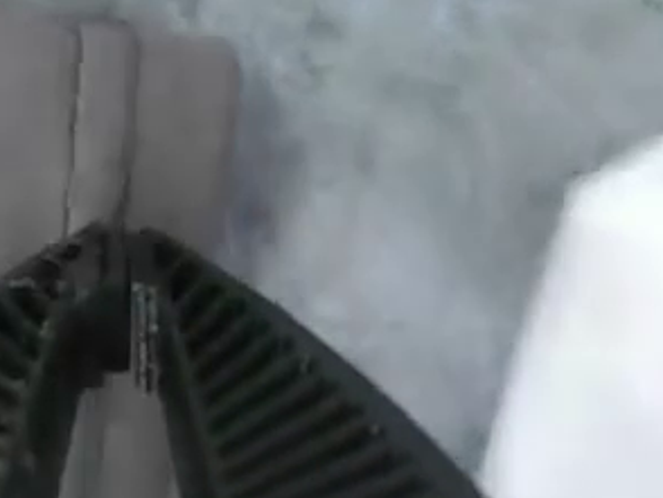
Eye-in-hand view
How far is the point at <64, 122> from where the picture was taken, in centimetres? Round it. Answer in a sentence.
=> The z-distance from the camera to the point at <64, 122> is 13 cm.
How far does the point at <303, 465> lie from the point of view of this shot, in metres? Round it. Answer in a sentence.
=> Seen from the camera, the point at <303, 465> lies at a depth of 0.10 m.
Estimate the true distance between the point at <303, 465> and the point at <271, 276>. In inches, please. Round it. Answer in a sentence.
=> Between the point at <303, 465> and the point at <271, 276>, the distance is 2 in.
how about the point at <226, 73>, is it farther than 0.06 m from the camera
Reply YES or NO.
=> YES
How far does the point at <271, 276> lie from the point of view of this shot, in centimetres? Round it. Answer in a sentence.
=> The point at <271, 276> sits 15 cm from the camera.
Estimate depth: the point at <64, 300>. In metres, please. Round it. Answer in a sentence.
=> From where the picture was taken, the point at <64, 300> is about 0.12 m away.
